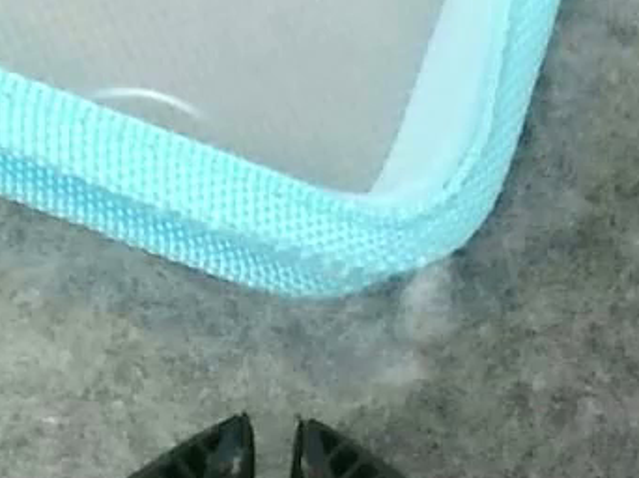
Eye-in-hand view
Estimate how far the spot at (x=361, y=290) lies from the spot at (x=30, y=355) in the physical scene. Tell me briefly. Around 0.053 metres.
What distance separates the spot at (x=636, y=223) from the camera? Tell me briefly. Depth: 0.149 metres.
Where along the depth axis is the spot at (x=30, y=355), counting from the camera? Tell me briefly. It's 0.130 metres away.
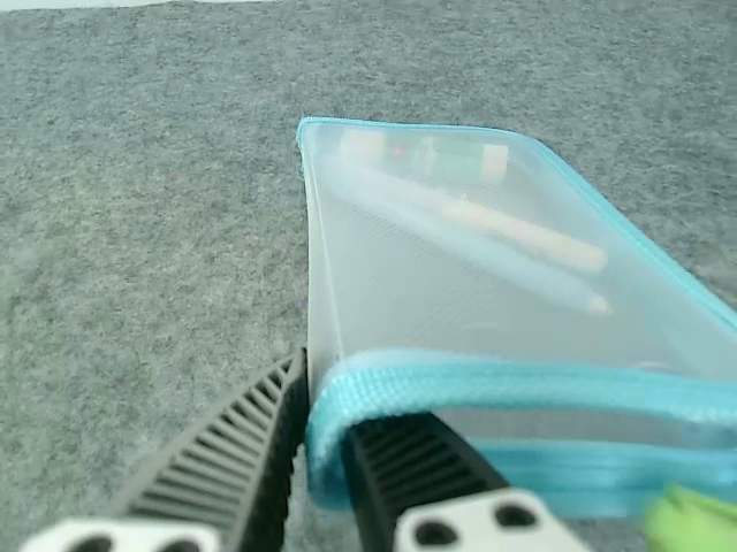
Estimate how far the spot at (x=571, y=243) lies from the spot at (x=15, y=229) in the physical scene. Tell me briefly. Around 0.251 metres.
What distance separates the spot at (x=471, y=69) from the camera? Tell me briefly. Depth: 0.295 metres.
Where along the depth axis is the spot at (x=177, y=366), counting from the camera? Tell me briefly. It's 0.202 metres away.
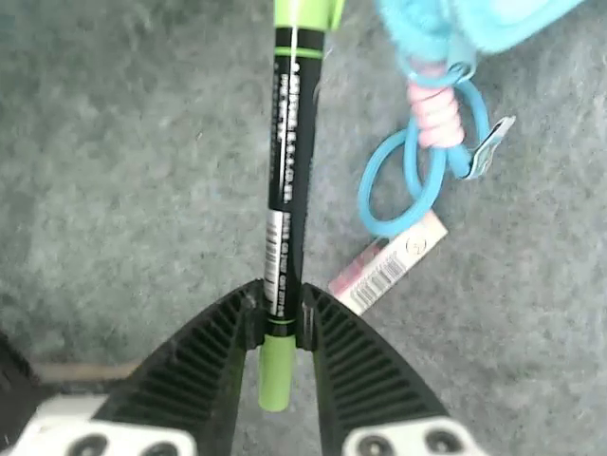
Estimate how far the spot at (x=565, y=34) lies from the spot at (x=432, y=274) in the physical scene. Tell me briefly. Around 0.128 metres.
What distance separates the spot at (x=432, y=274) from the camera? Tell me briefly. Depth: 0.216 metres.
Where along the depth axis is the spot at (x=355, y=249), counting from the camera? Tell me briefly. It's 0.207 metres away.
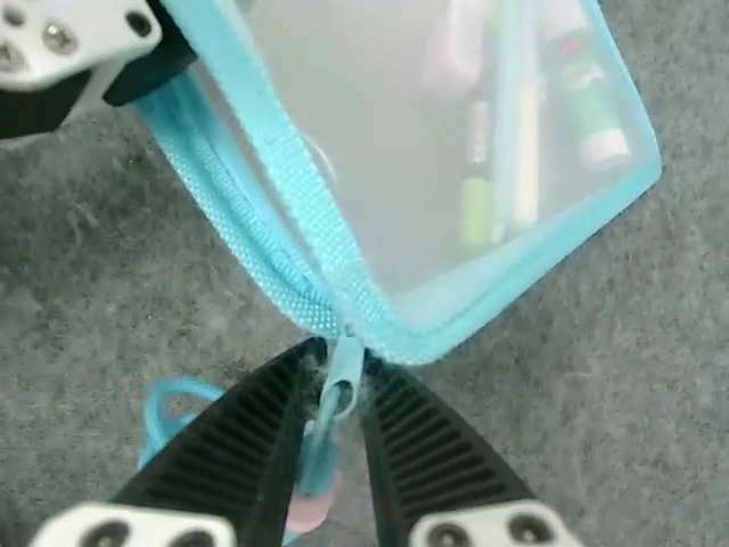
Estimate how far the spot at (x=189, y=377) lies from the spot at (x=52, y=213) in the physical scene. Tell me briefly. Around 0.089 metres.
What distance separates the spot at (x=467, y=524) from the camera? Tell me briefly. Depth: 0.076 metres.
Where along the depth axis is the spot at (x=52, y=213), counting from the camera? Tell me briefly. It's 0.213 metres away.
